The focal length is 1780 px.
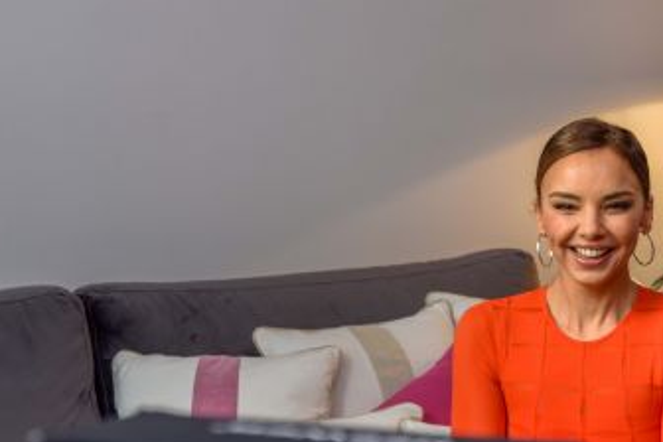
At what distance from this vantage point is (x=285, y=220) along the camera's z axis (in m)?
3.51

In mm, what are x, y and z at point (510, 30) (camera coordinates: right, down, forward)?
(379, -404, 3788)

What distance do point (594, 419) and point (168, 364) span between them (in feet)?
2.57

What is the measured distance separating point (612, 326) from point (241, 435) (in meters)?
1.74

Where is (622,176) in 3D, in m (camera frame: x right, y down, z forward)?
(0.40, -0.06, 2.46)

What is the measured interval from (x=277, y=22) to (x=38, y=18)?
1.66 feet

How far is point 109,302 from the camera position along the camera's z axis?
3021 mm

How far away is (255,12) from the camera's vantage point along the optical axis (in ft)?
11.3

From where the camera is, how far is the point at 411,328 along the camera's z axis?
10.1ft

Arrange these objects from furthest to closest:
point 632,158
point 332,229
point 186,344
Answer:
point 332,229
point 186,344
point 632,158

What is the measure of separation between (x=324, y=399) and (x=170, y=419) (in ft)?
6.87

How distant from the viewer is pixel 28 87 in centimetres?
319

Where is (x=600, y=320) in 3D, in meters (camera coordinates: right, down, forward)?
(0.37, 0.14, 2.46)

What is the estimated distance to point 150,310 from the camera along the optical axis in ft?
9.92

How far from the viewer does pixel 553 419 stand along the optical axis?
2427 mm

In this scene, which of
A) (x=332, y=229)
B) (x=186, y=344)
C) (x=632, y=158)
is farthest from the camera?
(x=332, y=229)

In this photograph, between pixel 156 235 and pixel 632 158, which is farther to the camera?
pixel 156 235

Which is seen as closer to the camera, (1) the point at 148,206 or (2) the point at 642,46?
(1) the point at 148,206

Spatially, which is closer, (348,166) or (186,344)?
(186,344)

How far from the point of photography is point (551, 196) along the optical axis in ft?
8.16

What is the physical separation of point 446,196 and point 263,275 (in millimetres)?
468

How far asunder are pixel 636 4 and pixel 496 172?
55 cm

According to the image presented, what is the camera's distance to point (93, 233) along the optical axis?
10.8ft
